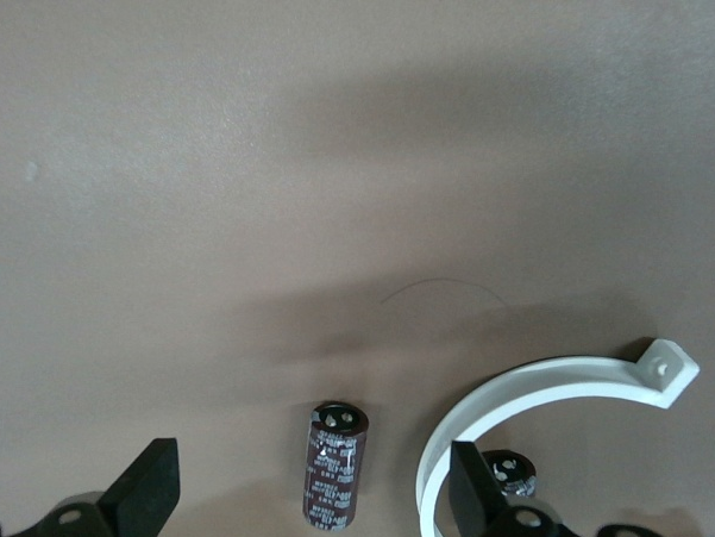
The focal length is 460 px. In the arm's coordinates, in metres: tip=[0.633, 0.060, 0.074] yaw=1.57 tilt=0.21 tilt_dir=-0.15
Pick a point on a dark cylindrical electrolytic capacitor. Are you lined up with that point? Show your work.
Dark cylindrical electrolytic capacitor: at (337, 423)
Going straight down, the gripper lands at: (327, 366)
Offset right in the image ≈ 0.005 m
Offset up in the image ≈ -0.023 m
Image right, in the arm's axes = (cos(yaw), sin(yaw)) = (cos(1.57), sin(1.57)) = (0.001, 1.000)
Image up, in the arm's axes = (-sin(yaw), cos(yaw)) = (-1.000, 0.001)
Move = offset right * image right + offset up * image up = 0.005 * (0.001, 1.000) + (-0.023) * (-1.000, 0.001) = (0.023, 0.005) m
Goal = tip + move = (0.633, 0.060) + (0.023, 0.005) = (0.656, 0.065) m
Length of the move = sqrt(0.023^2 + 0.005^2) = 0.024 m
Lined up (within 0.02 m)? 0.024 >= 0.02, so no
